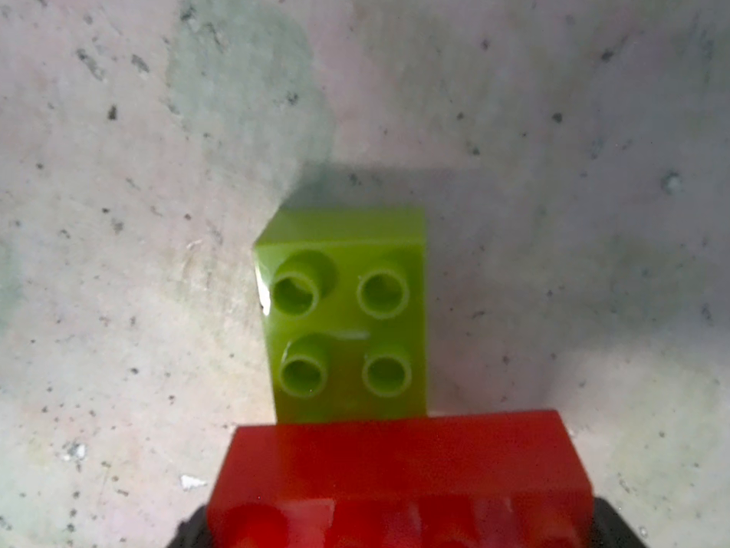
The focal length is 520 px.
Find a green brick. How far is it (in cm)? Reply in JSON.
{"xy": [338, 260], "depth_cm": 8.6}
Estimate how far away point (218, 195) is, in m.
0.113
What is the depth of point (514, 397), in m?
0.126
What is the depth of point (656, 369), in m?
0.122
